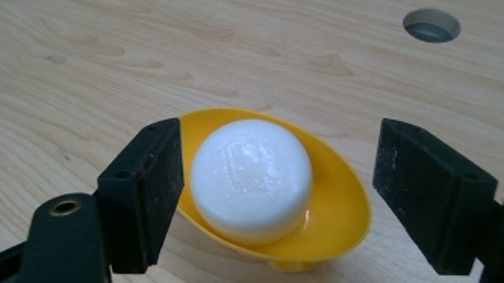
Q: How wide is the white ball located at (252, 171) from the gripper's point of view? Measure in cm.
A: 6.1 cm.
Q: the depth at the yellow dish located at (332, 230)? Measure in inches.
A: 6.7 in.
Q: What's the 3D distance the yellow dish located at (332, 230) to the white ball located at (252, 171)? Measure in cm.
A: 5.2 cm.
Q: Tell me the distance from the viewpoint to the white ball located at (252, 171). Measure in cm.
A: 16.7 cm.
